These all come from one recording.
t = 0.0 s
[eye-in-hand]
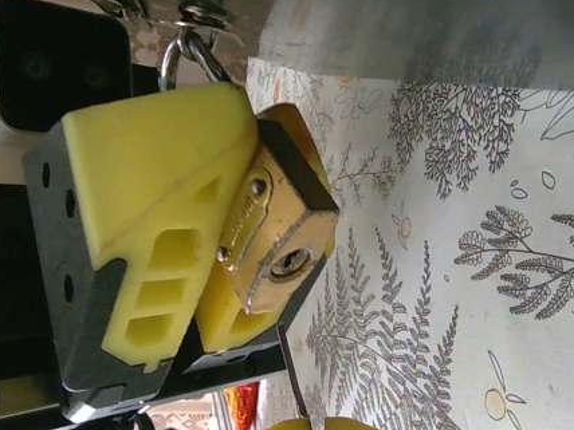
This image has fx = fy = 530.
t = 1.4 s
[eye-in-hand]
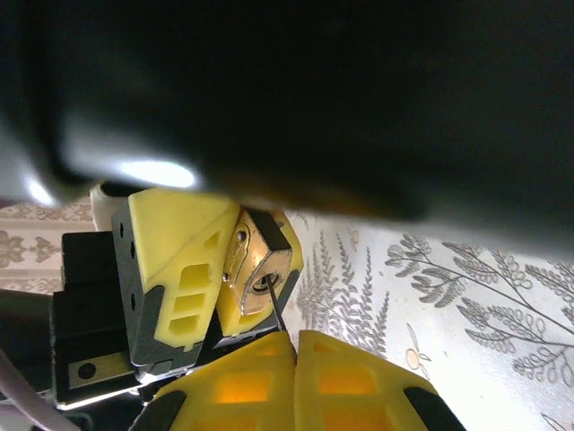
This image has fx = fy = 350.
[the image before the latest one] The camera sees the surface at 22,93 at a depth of 16 centimeters.
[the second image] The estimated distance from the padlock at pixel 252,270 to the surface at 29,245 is 70 centimeters.
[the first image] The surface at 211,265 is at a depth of 11 centimeters.
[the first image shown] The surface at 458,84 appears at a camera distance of 16 centimeters.
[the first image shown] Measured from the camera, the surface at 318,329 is 28 centimeters away.
